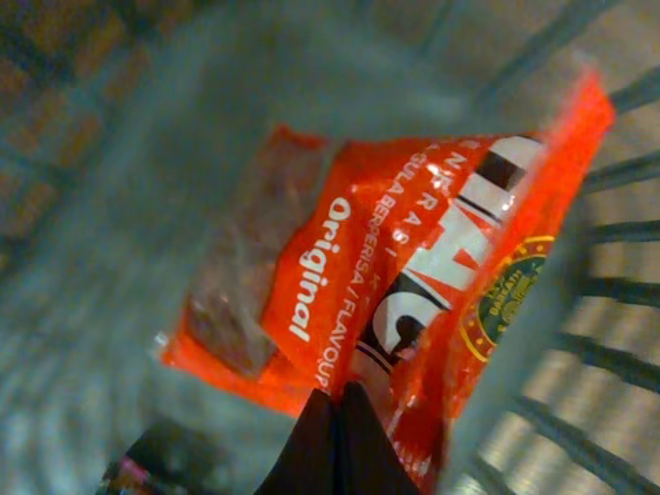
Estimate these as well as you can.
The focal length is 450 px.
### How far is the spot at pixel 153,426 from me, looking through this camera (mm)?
About 227 mm

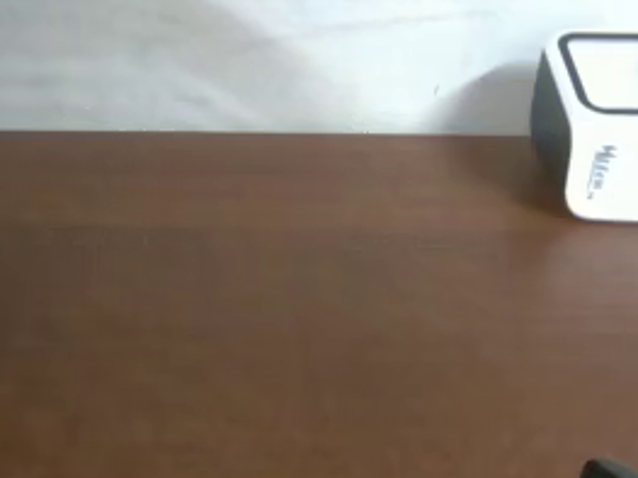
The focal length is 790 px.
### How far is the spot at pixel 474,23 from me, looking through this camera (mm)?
About 603 mm

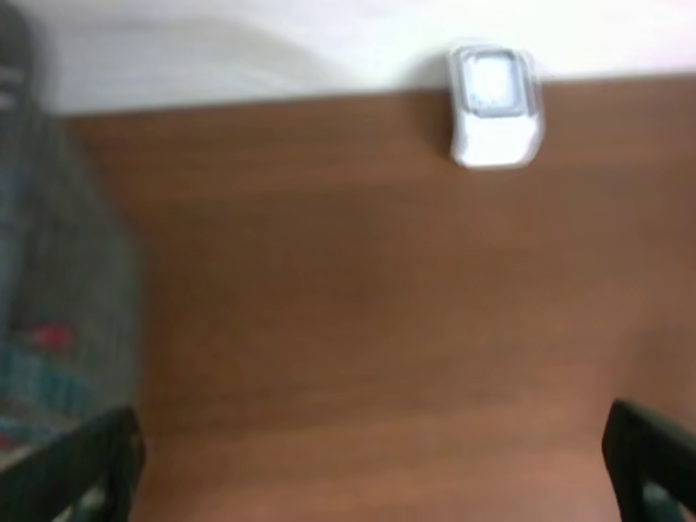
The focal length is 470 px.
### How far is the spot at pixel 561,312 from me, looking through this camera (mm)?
About 508 mm

